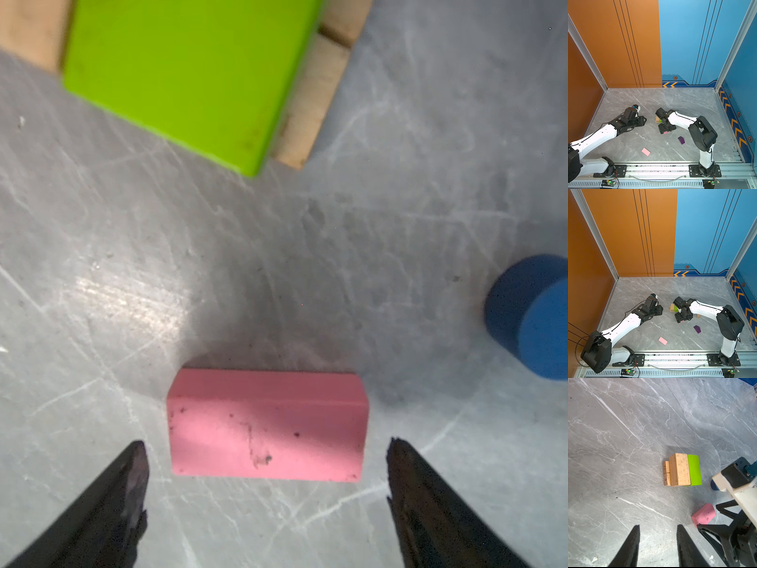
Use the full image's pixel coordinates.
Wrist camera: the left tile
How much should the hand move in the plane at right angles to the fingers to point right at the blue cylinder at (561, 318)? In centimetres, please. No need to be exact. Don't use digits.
right by eight centimetres and up by four centimetres
